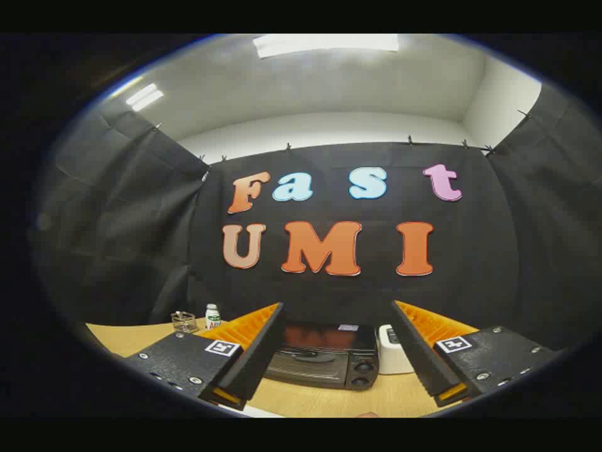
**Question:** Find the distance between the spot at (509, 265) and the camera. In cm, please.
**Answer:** 55.1

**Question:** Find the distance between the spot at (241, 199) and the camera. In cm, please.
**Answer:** 114.3

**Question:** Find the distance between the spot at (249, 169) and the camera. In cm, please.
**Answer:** 121.4

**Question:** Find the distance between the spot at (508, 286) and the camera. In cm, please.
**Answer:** 52.8

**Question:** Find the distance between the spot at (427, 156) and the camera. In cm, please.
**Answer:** 86.3

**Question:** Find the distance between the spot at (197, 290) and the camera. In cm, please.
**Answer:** 110.3

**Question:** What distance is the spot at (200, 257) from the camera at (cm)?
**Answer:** 114.6

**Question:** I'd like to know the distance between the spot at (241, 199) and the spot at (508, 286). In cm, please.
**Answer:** 150.6

